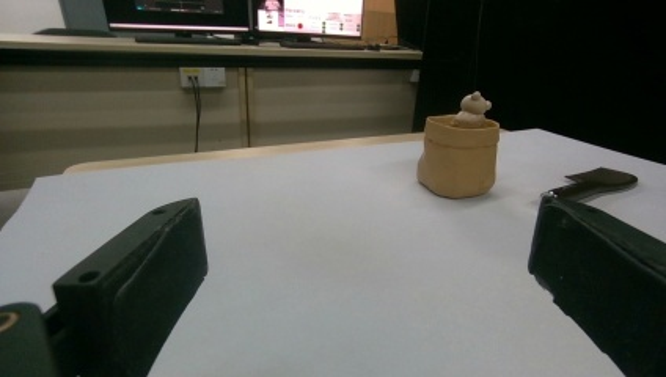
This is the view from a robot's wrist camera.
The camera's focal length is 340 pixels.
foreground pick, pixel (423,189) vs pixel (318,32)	pixel (423,189)
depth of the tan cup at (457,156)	347 millimetres
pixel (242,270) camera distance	245 millimetres
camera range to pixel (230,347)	187 millimetres
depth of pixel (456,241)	294 millimetres
